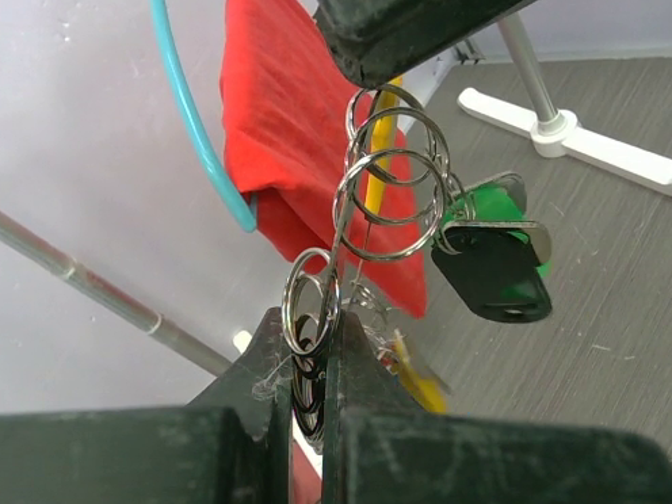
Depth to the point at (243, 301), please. About 80.2 centimetres from the camera.
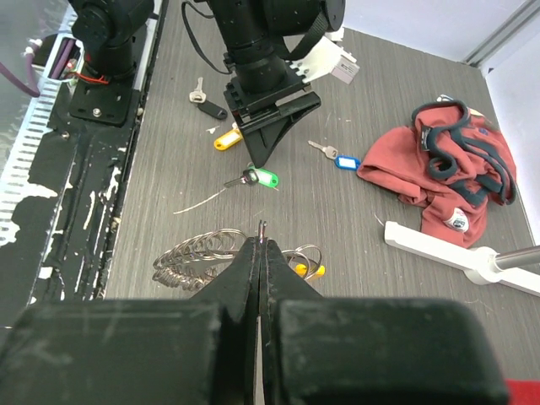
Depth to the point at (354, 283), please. About 46.5 centimetres from the camera.
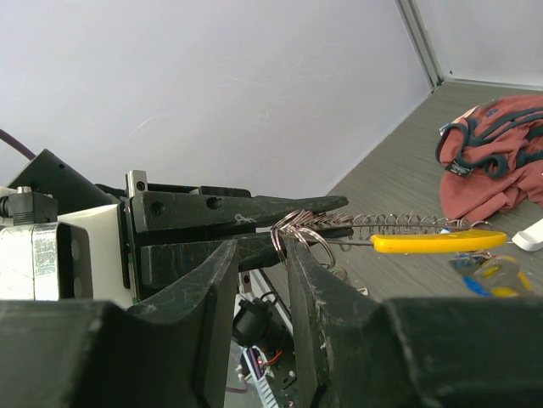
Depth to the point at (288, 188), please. About 91.9 centimetres from the camera.
